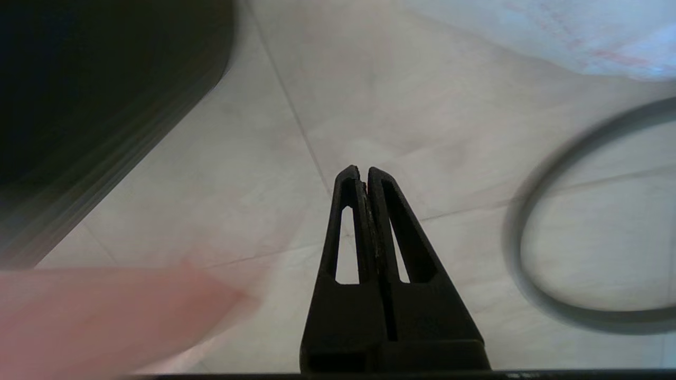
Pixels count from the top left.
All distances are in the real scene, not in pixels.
(1) What's the straight distance from the spot at pixel (96, 243) over to the spot at pixel (547, 143)?
Solution: 19.5 inches.
(2) how far apart the spot at pixel (356, 86) and the spot at pixel (423, 192)
Solution: 4.9 inches.
(3) What's the depth to the spot at pixel (423, 192)?
Solution: 13.7 inches.
(4) Which is farther from the spot the photo was taken from, the spot at pixel (297, 252) or the spot at pixel (547, 143)?
Solution: The spot at pixel (297, 252).
(5) Tell me the distance from the viewpoint to the spot at pixel (96, 243).
Solution: 15.6 inches.
(6) Can you tell how far the spot at pixel (456, 125) is from the camera?
Solution: 12.3 inches.
